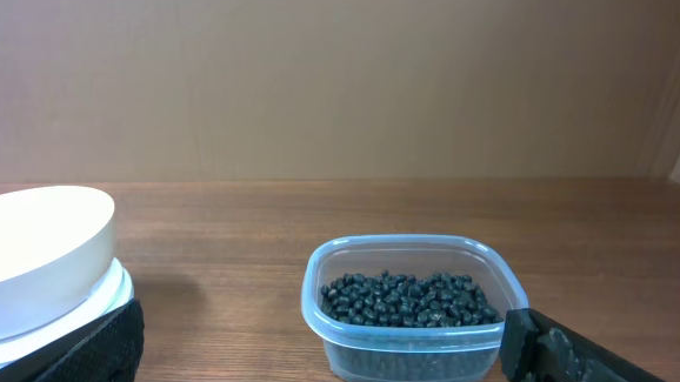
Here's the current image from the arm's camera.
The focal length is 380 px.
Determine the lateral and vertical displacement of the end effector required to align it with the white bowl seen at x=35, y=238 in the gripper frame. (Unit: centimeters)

29.7 cm left and 13.4 cm down

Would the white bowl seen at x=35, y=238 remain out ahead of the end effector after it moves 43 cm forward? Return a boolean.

False

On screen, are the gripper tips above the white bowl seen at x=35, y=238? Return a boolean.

False

